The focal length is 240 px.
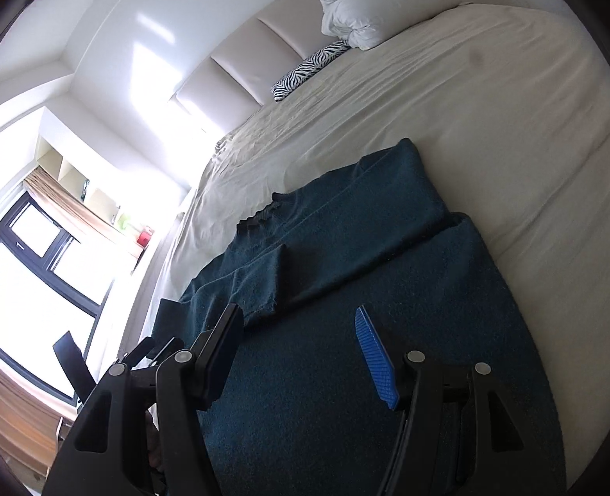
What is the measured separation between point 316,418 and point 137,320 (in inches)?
55.99

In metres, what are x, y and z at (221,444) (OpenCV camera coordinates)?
(-0.080, 0.193, 0.171)

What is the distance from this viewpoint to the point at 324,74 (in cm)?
89.9

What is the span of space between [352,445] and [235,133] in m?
1.685

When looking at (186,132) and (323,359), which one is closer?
(323,359)

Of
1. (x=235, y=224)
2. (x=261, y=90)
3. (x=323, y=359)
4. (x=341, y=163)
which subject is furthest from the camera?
(x=261, y=90)

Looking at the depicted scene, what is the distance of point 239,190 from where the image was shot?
0.578 m

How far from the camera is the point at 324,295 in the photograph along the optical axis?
0.700 ft

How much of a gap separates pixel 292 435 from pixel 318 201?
253 mm

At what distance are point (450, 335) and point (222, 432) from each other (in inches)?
8.72

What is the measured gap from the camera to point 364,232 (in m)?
0.217

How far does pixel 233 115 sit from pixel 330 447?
69.21 inches

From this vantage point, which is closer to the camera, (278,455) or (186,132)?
(278,455)

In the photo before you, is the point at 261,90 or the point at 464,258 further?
the point at 261,90

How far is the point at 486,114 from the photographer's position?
17.9cm

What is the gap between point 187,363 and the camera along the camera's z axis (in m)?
0.069

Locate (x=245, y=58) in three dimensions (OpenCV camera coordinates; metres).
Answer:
(-0.367, -1.201, 1.171)

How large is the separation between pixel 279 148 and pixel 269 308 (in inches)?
17.78

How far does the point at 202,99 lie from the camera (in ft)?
4.431

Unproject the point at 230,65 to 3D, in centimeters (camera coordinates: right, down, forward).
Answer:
(-47.4, -118.0, 120.1)

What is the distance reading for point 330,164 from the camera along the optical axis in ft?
1.114

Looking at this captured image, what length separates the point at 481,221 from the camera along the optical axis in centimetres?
14.4

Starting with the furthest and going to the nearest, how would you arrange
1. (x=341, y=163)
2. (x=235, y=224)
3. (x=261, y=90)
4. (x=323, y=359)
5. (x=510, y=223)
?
(x=261, y=90) → (x=235, y=224) → (x=341, y=163) → (x=323, y=359) → (x=510, y=223)
